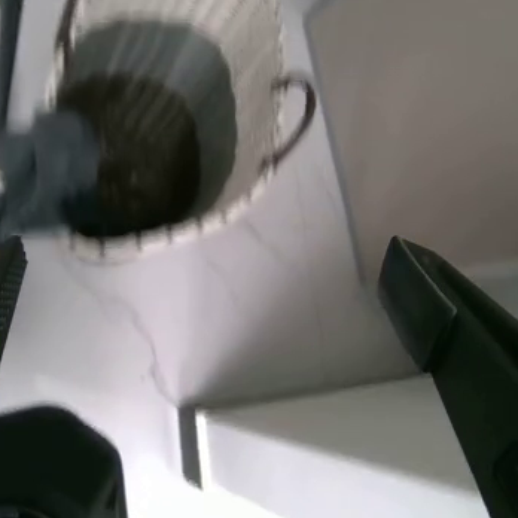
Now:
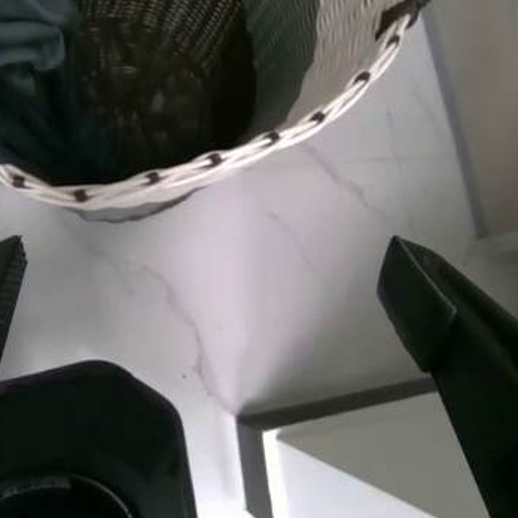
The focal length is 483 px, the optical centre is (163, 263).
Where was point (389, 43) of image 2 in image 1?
[261, 179]
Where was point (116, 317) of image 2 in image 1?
[94, 332]
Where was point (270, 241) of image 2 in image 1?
[208, 282]
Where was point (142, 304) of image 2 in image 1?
[113, 323]
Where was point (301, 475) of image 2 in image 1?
[221, 442]
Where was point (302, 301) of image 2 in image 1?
[230, 326]
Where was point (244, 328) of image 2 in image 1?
[187, 344]
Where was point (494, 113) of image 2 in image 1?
[370, 198]
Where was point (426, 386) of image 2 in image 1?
[318, 392]
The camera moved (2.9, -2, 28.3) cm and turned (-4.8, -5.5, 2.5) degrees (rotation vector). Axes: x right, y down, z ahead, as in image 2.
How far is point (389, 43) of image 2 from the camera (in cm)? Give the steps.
Match in image 1: (261, 179)
Lens distortion: small
Without the rotation = (261, 179) rotated by (4.8, 5.5, -2.5) degrees = (308, 128)
Shift in y = 128 − 43 = 85 px
Pixels from centre = 128 − 263 = -135 px
Depth = (focal length × move down − pixels from centre × move ahead) ÷ shift = (483 × (-2) − (-135) × 28.3) ÷ 85 = (-966 − (-3820.5)) ÷ 85 = 2854.5 ÷ 85 = 33.6 cm
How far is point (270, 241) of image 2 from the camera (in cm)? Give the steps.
Match in image 1: (208, 282)
Lens distortion: small
Without the rotation = (208, 282) rotated by (4.8, 5.5, -2.5) degrees = (255, 238)
Shift in x = 255 − 270 = -15 px
Pixels from centre = 255 − 163 = 92 px
Depth = (focal length × move right − pixels from centre × move ahead) ÷ shift = (483 × 2.9 − 92 × 28.3) ÷ (-15) = (1400.7 − 2603.6) ÷ (-15) = -1202.9 ÷ (-15) = 80.2 cm
